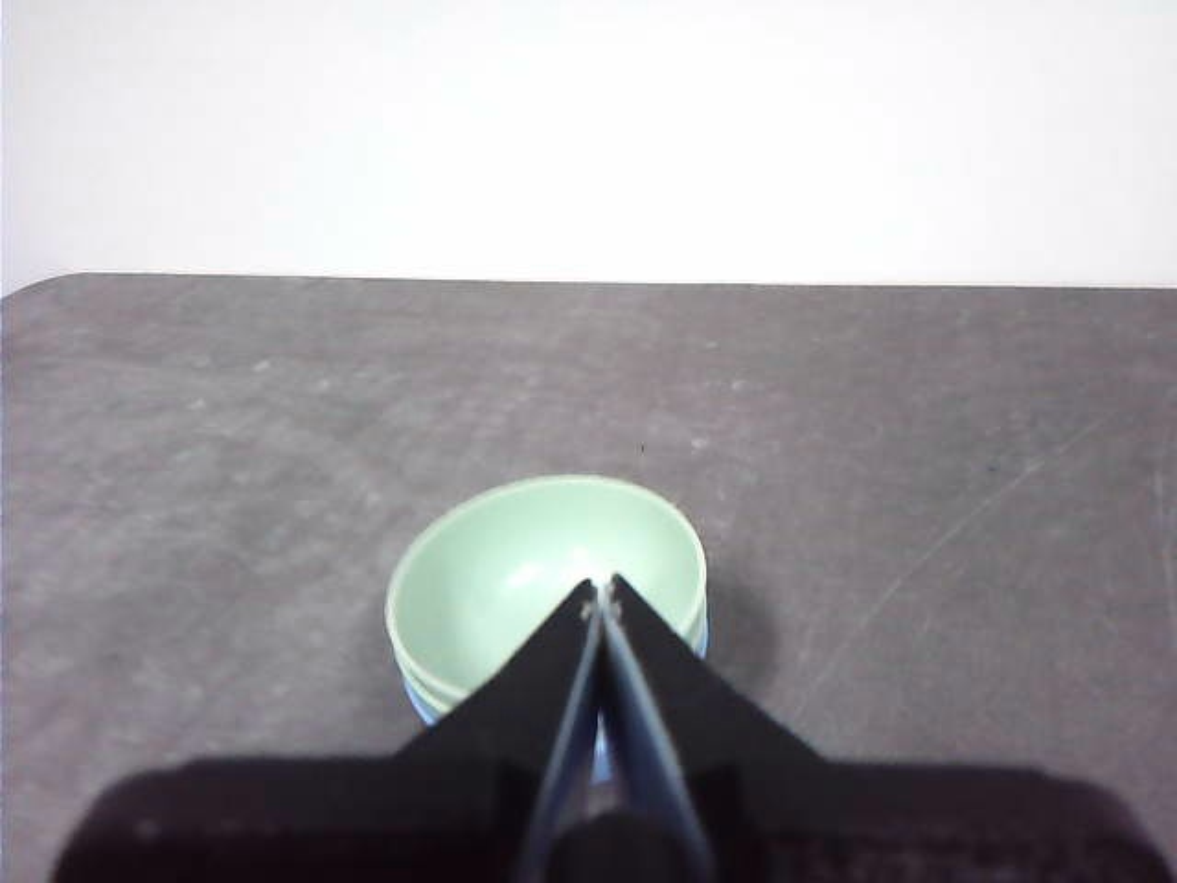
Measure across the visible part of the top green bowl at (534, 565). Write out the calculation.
True span ≈ 13.4 cm
Opposite edges: (386, 624), (700, 546)
Span in the image = sqrt((700 - 386)^2 + (624 - 546)^2) = 324 px
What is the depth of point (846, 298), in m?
0.752
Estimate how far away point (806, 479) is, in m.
0.534
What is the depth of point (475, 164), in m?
0.799
